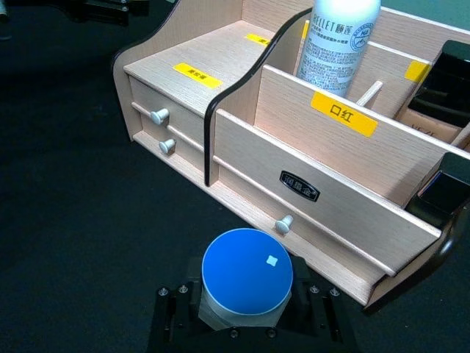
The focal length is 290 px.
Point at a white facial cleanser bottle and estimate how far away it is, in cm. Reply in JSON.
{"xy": [342, 37], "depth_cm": 19.1}
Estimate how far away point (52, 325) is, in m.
0.191
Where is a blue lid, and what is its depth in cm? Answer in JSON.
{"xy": [246, 268], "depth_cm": 15.0}
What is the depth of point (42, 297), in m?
0.202
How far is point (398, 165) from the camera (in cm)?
20.3
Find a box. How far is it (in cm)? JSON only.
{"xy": [322, 168], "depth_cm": 17.8}
